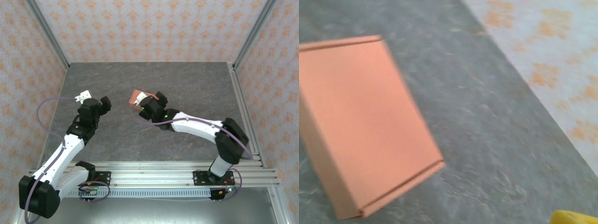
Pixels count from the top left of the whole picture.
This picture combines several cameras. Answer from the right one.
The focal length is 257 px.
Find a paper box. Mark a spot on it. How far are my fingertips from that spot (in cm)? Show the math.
Where the fingertips would meet: at (421, 222), depth ≈ 9.3 cm
Paper box: at (355, 122), depth ≈ 22.2 cm
Forward = object depth − fingertip depth = 22.2 − 9.3 = 12.9 cm
Right of the fingertips ≈ -5.6 cm
Down from the fingertips ≈ -3.9 cm
Distance = √(forward² + right² + down²) = √(12.9² + (-5.6)² + (-3.9)²) = 14.6 cm
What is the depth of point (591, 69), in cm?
43.4
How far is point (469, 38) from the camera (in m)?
0.443
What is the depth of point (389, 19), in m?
0.347
